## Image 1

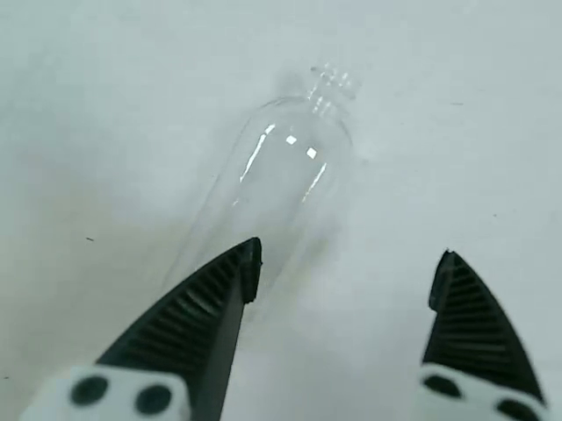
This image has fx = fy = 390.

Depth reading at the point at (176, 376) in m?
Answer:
0.081
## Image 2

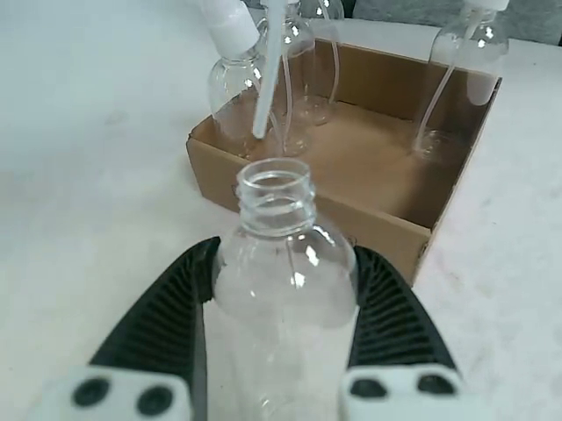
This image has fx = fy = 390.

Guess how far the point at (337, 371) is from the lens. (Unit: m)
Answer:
0.218
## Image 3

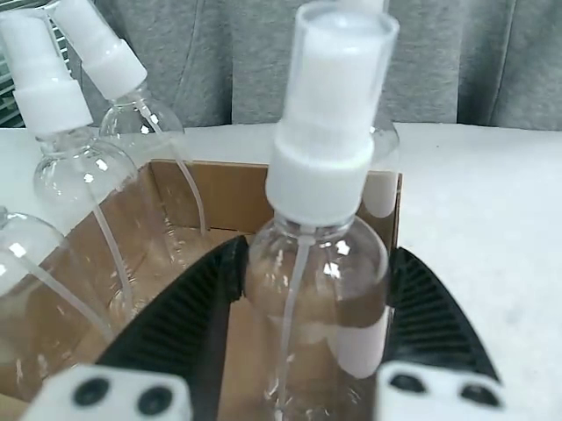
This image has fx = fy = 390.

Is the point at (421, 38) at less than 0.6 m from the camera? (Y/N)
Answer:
Y.
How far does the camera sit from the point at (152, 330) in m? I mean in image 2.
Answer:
0.092
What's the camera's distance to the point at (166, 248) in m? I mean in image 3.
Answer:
0.268
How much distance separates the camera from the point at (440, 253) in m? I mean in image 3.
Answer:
0.246
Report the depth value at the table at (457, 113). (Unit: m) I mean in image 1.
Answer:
0.163
